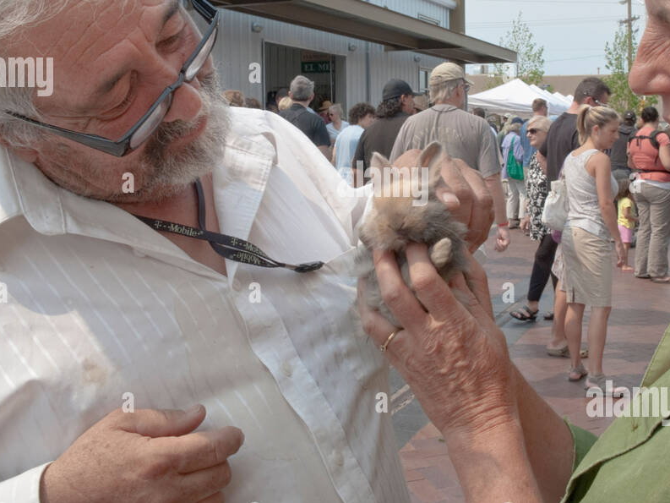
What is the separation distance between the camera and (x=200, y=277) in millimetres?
1765

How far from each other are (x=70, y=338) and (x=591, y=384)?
5.36 metres

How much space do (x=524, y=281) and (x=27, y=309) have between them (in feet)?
30.7

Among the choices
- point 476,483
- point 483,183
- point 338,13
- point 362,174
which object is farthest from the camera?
point 338,13

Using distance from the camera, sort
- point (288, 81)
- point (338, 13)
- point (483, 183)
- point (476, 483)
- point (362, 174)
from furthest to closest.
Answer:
point (288, 81) > point (338, 13) > point (362, 174) > point (483, 183) > point (476, 483)

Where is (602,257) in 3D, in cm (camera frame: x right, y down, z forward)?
(220, 5, 627)

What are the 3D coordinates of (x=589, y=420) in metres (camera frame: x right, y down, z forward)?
(1.83, 1.21, 5.53)

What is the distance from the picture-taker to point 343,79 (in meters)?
20.0

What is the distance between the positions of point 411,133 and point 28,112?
16.4 feet

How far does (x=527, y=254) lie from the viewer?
13.0 meters

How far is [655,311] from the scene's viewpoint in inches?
344

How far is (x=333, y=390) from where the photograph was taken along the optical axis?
1810mm

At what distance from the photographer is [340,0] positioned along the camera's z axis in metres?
16.0

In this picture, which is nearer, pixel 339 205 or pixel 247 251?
pixel 247 251

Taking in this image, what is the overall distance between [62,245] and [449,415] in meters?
0.90

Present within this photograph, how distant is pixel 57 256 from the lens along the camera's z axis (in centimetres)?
169

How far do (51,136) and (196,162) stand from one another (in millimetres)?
313

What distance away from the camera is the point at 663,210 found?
10034 mm

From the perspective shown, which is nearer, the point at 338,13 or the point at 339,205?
the point at 339,205

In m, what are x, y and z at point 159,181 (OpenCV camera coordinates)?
(-0.40, -0.16, 1.79)

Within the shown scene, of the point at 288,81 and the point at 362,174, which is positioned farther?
the point at 288,81

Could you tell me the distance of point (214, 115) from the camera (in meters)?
1.88

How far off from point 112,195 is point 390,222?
2.08 ft
